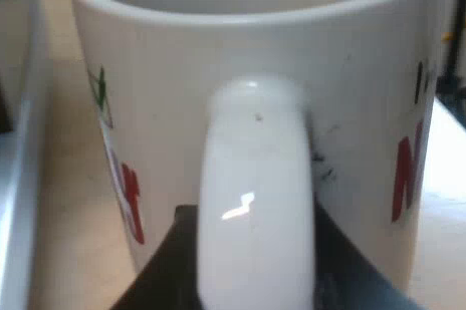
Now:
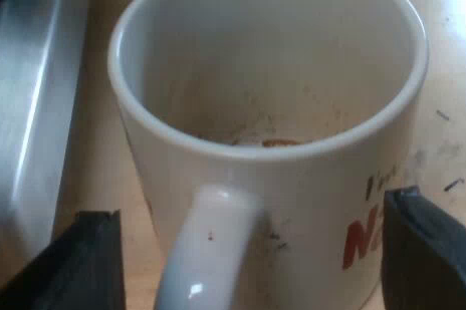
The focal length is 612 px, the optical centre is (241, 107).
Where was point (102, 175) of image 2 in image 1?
[60, 292]
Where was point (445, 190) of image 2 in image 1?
hidden
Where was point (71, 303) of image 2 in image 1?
on the gripper
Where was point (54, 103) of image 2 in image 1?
[22, 227]
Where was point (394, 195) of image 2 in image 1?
on the gripper
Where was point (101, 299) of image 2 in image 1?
on the gripper
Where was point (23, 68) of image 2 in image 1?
out of view
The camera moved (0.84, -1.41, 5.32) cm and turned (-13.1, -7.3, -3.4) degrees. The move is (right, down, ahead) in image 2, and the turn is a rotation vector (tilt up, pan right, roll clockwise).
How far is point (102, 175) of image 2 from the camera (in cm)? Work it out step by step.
In image 1: (60, 292)
Lens distortion: small
With the camera's turn undone = (60, 292) rotated by (13.1, 7.3, 3.4) degrees = (142, 136)
Parallax in x = 142 - 102 = 40 px
Pixels from centre = 142 - 241 = -99 px
Depth = (focal length · move right - pixels from centre · move ahead) / parallax = (612 · 0.84 - (-99) · 5.32) / 40 = (514.08 - (-526.68)) / 40 = 1040.76 / 40 = 26.0 cm
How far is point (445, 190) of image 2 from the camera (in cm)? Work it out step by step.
In image 1: hidden, so can't triangulate
Depth ≈ 24.3 cm
